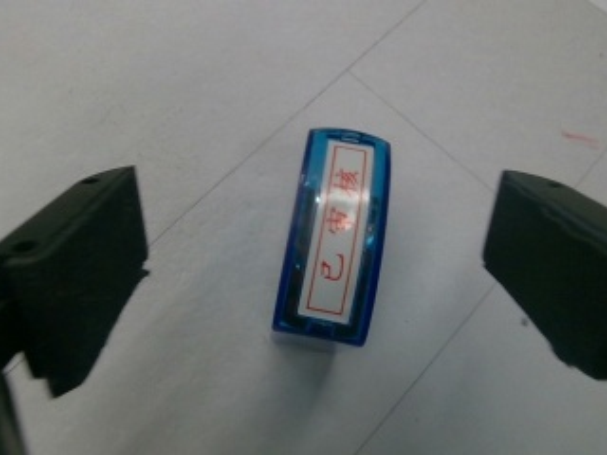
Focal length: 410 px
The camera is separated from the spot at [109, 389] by 12.4 centimeters.
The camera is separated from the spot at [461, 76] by 16.2 centimeters.
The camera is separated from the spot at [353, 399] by 12.7 centimeters.
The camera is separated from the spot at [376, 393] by 12.8 centimeters.
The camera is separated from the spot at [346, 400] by 12.7 centimeters.
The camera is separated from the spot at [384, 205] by 8.5 centimeters.
